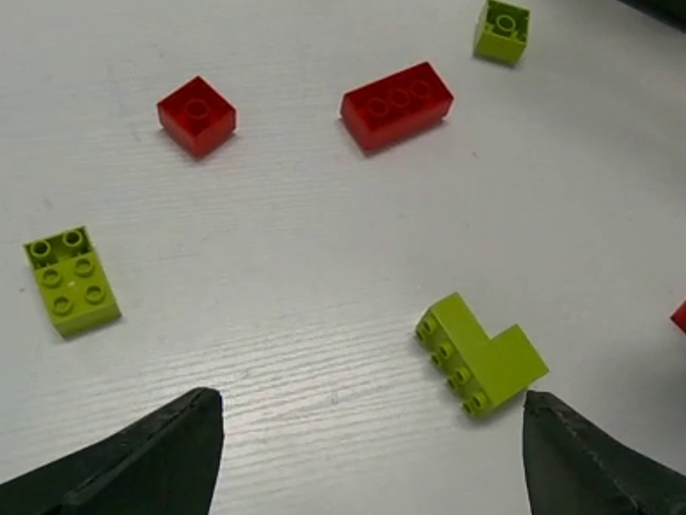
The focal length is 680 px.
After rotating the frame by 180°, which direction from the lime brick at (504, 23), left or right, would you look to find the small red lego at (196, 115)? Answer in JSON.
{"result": "right"}

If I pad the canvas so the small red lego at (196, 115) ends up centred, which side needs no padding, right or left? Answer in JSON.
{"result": "right"}

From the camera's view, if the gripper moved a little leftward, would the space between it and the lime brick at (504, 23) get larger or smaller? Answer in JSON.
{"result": "larger"}

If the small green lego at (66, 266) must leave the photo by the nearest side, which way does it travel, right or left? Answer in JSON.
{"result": "left"}

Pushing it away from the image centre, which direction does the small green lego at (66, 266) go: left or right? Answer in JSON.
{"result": "left"}

